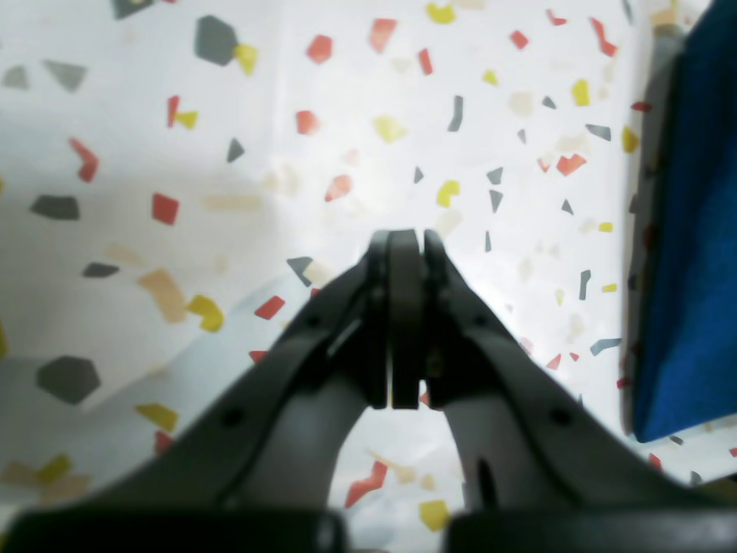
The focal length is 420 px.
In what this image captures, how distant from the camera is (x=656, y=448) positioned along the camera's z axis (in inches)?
8.35

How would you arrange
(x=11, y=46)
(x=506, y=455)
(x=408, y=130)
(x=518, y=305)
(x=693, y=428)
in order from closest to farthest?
(x=506, y=455) → (x=11, y=46) → (x=408, y=130) → (x=518, y=305) → (x=693, y=428)

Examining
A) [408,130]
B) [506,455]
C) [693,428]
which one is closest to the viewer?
[506,455]

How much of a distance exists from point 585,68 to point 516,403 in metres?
0.183

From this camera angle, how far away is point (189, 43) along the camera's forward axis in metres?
0.133

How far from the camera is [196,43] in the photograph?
0.439ft

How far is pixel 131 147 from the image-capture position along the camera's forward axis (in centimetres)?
13.1

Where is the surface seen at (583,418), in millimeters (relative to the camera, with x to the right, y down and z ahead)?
(34, 22, 63)

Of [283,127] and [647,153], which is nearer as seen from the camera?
[283,127]

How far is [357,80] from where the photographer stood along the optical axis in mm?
150

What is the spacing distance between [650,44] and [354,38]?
0.517 ft

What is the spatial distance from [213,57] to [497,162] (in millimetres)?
111

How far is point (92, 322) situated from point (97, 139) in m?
0.054

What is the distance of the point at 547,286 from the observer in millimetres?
187

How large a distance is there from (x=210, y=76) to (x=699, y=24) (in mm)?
240

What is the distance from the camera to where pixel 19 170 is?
0.403ft

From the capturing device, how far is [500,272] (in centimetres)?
17.8

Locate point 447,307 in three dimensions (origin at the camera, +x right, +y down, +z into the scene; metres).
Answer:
(0.018, 0.007, 0.091)

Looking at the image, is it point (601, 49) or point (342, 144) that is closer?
point (342, 144)

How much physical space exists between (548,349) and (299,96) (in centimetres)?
15.1

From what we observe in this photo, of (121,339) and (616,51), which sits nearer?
(121,339)

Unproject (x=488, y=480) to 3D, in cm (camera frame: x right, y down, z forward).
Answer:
(2.3, 3.9, 7.7)

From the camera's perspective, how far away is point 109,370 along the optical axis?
0.134 metres
